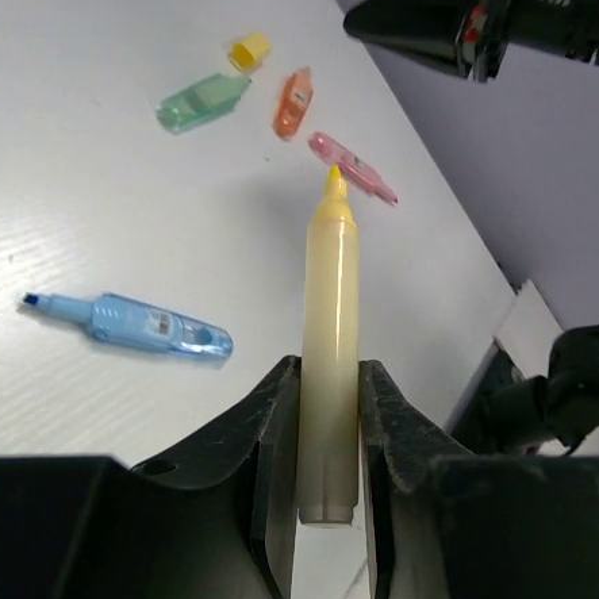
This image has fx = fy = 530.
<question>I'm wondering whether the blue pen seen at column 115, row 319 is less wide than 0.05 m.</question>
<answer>Yep</answer>
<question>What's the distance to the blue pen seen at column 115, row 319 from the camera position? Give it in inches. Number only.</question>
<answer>11</answer>
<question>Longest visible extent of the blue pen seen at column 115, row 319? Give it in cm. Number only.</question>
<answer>11</answer>
